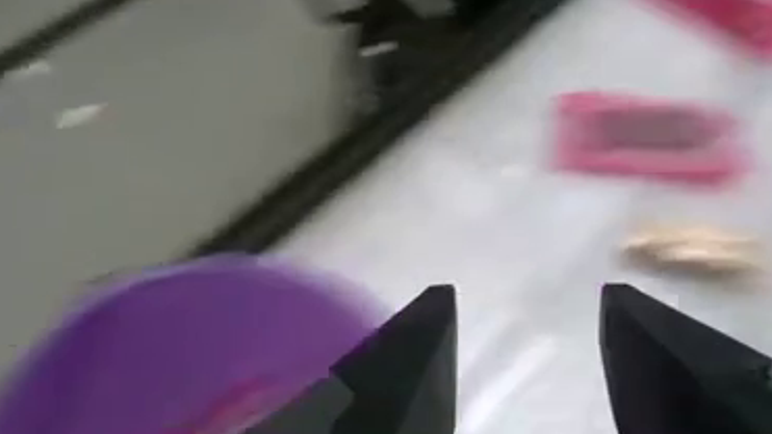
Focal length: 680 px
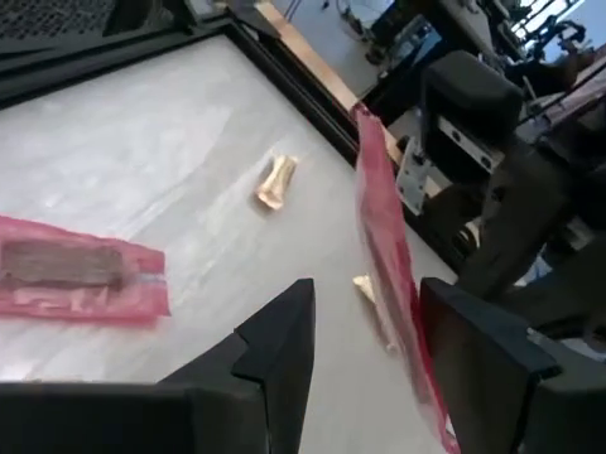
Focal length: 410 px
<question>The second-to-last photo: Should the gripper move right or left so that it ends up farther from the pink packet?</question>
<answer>Left.</answer>
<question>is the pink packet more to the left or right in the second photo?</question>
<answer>Left.</answer>
